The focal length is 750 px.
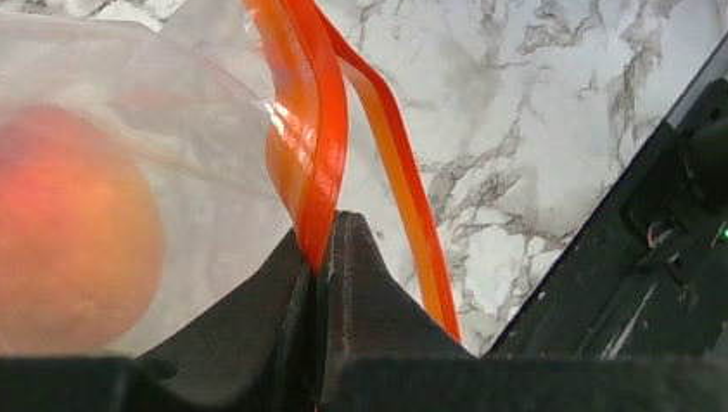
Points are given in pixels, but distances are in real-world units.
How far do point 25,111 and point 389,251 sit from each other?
7.79 inches

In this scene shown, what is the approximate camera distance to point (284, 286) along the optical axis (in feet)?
0.344

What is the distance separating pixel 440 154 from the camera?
0.455m

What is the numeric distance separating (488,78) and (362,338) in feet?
1.398

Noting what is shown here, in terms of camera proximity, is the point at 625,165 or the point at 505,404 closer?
the point at 505,404

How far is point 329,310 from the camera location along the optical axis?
9.9 cm

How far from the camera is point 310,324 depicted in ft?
0.300

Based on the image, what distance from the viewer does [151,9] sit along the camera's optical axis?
38.4 centimetres

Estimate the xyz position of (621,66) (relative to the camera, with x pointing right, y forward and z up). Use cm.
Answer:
(19.8, 56.7, 10.7)

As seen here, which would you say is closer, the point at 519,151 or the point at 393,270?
the point at 393,270

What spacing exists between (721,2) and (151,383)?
0.739m

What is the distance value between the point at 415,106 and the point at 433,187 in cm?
5.1

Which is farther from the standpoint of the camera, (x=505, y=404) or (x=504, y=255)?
(x=504, y=255)

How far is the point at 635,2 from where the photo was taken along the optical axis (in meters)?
0.602

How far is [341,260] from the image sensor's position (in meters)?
0.115

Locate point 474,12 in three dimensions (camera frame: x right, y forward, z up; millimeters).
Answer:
(76, 503, 132)

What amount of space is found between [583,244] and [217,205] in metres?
0.251

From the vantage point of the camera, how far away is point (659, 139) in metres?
0.565

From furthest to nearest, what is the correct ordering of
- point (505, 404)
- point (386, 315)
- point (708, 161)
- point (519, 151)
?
point (708, 161)
point (519, 151)
point (386, 315)
point (505, 404)

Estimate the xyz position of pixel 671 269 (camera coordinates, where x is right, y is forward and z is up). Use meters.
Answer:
(0.211, 0.520, -0.043)

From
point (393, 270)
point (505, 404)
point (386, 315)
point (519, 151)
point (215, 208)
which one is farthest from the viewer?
point (519, 151)

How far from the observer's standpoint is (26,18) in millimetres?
349

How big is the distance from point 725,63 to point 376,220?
1.316ft
